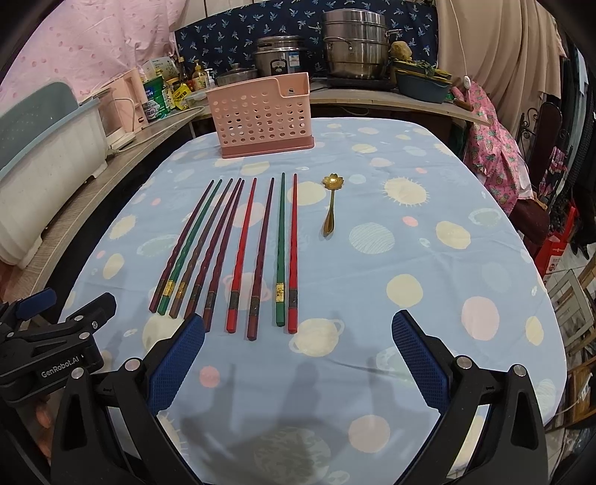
**Depth-wise, the spot at (300, 182) or the spot at (126, 139): which comes first?**
The spot at (300, 182).

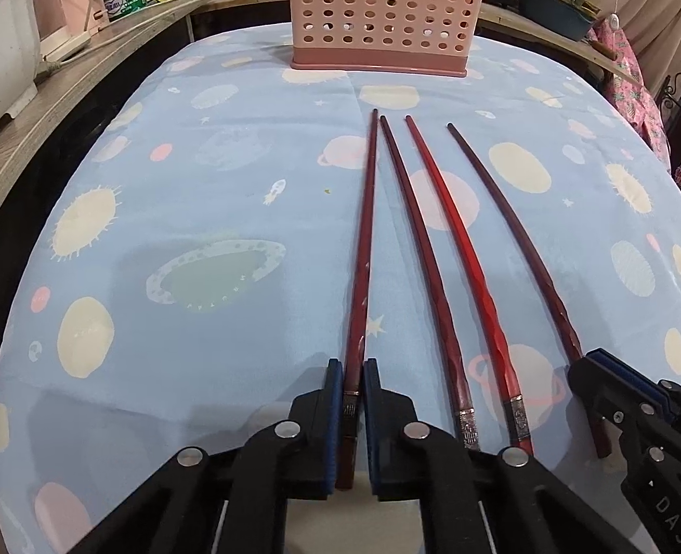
**Depth-wise, the spot at (585, 263) or the spot at (166, 383): which comes first?**
The spot at (166, 383).

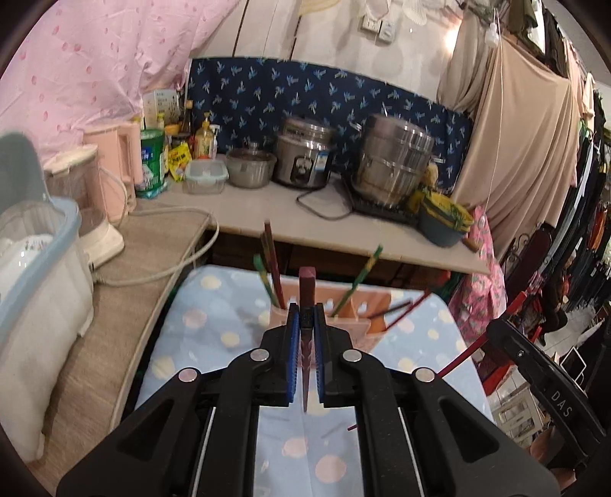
**Depth-wise, the spot at (464, 220) or the spot at (347, 302): which comes first?**
The spot at (347, 302).

